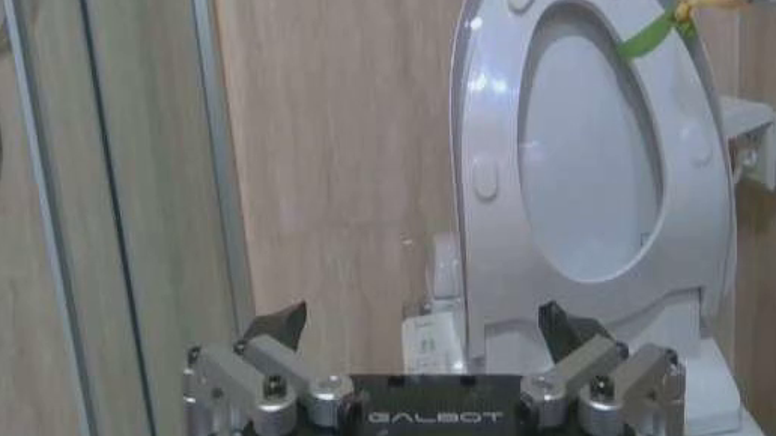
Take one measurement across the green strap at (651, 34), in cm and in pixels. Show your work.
True size ~ 10.2 cm
Opposite edges: (617, 47), (691, 21)
Size in pixels = sqrt((691 - 617)**2 + (47 - 21)**2) = 78 px
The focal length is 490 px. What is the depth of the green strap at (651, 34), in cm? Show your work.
Distance = focal length * true size / size in pixels = 490 * 10.2 / 78 = 64.1 cm
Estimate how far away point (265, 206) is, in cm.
99.8
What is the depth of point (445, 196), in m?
1.01
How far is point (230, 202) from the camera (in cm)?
96.1
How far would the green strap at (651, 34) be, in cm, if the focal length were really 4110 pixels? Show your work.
Distance = focal length * true size / size in pixels = 4110 * 10.2 / 78 = 537.5 cm
